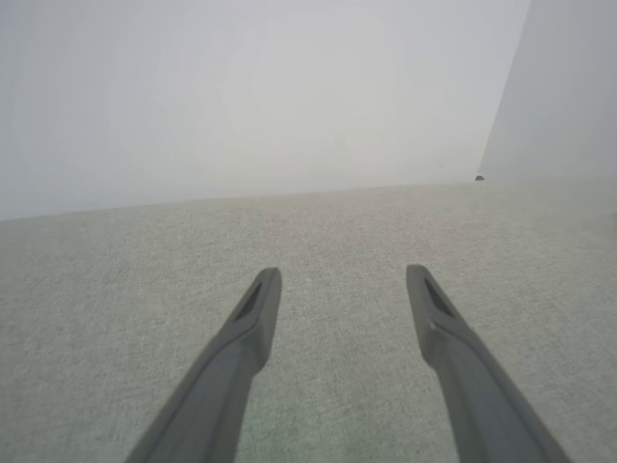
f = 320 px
Give me the depth of pixel (30, 373). No need to be exact.
17 centimeters
Give me the depth of pixel (86, 377). No need to be exact.
17 centimeters
Give me the depth of pixel (111, 405). No need to be exact.
16 centimeters
